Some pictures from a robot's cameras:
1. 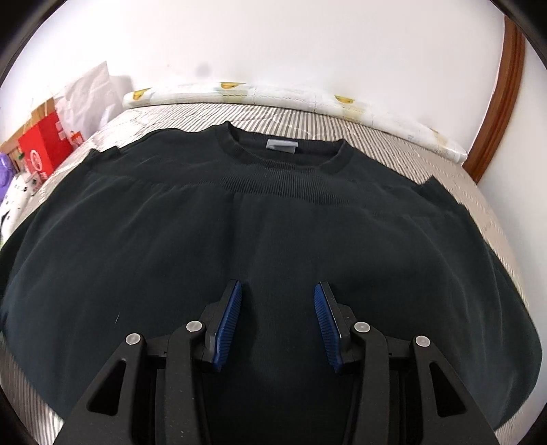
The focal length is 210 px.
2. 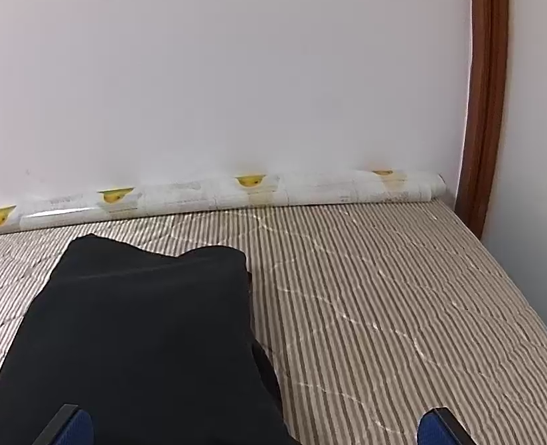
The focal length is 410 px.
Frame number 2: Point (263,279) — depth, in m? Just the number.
0.527
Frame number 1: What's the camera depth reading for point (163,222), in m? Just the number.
0.140
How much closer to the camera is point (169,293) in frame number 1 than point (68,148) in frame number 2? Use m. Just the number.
0.540
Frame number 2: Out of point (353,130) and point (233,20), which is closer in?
point (233,20)
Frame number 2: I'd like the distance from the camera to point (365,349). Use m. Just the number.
0.419
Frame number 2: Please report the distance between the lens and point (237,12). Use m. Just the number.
0.597
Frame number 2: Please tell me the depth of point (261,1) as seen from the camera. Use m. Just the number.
0.594
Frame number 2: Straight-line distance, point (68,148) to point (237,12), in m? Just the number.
0.365
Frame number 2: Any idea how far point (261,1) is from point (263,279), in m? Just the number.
0.439
